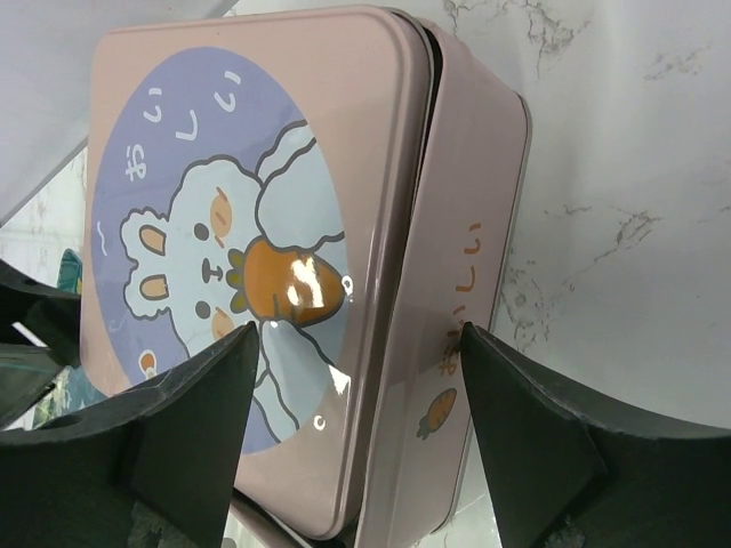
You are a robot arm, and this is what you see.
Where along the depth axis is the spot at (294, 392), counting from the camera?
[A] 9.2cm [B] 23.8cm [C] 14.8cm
C
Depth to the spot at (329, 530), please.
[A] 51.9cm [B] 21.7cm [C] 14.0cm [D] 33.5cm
C
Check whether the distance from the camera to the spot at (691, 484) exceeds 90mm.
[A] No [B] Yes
A
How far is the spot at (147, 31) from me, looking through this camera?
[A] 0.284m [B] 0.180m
B
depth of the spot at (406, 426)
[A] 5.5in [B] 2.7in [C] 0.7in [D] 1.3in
A
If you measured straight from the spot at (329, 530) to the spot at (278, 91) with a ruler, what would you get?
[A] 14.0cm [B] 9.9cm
A
